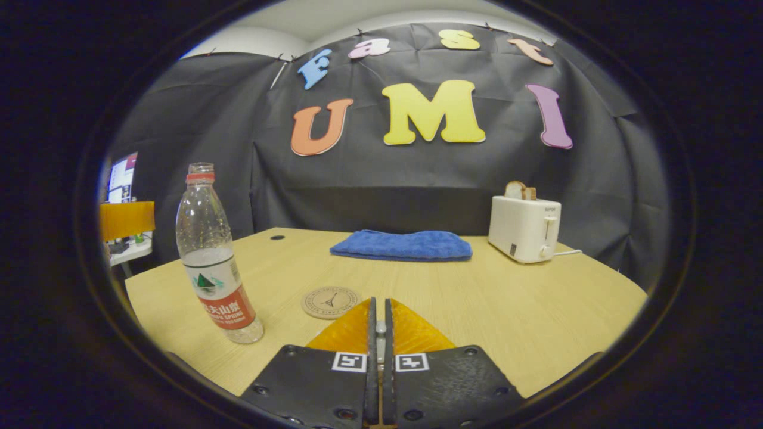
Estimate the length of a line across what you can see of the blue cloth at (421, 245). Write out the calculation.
True span ≈ 34.2 cm
Opposite edges: (335, 245), (470, 246)
Span in pixels = √((470 - 335)² + (246 - 245)²) = 135 px
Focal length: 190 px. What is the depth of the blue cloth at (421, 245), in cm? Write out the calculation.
Distance from the camera = focal length × true span / span in pixels = 190 × 34.2 / 135 = 48.1 cm
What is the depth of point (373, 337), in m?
0.089
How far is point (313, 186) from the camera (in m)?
0.701
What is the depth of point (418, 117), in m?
0.570
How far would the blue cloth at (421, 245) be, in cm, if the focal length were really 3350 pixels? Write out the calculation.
Distance from the camera = focal length × true span / span in pixels = 3350 × 34.2 / 135 = 848.7 cm
